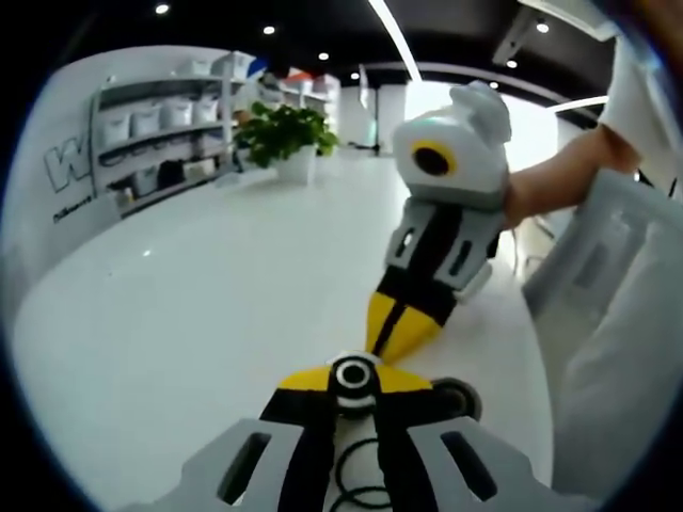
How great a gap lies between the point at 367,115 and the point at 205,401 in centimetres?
519.5

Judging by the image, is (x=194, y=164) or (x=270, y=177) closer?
(x=270, y=177)

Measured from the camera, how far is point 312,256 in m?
0.28

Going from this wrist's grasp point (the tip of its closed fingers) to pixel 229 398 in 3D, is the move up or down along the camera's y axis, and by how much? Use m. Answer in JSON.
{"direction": "down", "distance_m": 0.031}

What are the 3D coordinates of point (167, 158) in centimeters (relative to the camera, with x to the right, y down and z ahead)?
(-202.1, -115.6, 171.3)

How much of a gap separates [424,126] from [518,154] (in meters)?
5.31

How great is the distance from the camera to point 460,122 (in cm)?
9.9

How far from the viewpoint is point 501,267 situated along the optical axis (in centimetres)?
26.0

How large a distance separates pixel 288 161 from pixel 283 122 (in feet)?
0.47

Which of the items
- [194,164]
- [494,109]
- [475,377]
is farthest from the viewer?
[194,164]

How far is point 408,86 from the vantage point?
382.1 cm

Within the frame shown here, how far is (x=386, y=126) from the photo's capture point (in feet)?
14.45

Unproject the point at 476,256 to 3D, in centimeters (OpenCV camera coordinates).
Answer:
(7.9, -0.4, 12.5)

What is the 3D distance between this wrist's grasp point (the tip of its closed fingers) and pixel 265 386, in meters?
0.07

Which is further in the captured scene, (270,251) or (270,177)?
(270,177)

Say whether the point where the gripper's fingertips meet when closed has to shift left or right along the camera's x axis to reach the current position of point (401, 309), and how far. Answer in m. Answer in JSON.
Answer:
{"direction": "right", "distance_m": 0.031}

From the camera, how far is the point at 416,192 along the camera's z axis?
0.16 m

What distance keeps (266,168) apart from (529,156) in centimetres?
518.6

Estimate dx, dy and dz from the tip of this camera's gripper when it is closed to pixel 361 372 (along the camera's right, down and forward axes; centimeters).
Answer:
(0.3, 0.5, 0.4)

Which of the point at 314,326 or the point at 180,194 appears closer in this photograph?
the point at 314,326

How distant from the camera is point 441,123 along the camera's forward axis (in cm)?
10.3

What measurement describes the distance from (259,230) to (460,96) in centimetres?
34.3

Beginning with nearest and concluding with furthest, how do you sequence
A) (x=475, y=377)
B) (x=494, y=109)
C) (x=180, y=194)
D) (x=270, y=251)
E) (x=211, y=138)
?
(x=494, y=109), (x=475, y=377), (x=270, y=251), (x=180, y=194), (x=211, y=138)

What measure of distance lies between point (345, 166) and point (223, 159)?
2.12 m

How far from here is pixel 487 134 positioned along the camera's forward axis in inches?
4.06

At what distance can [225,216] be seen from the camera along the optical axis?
447 millimetres

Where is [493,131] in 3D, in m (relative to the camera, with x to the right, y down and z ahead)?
(0.089, -0.080, 0.102)
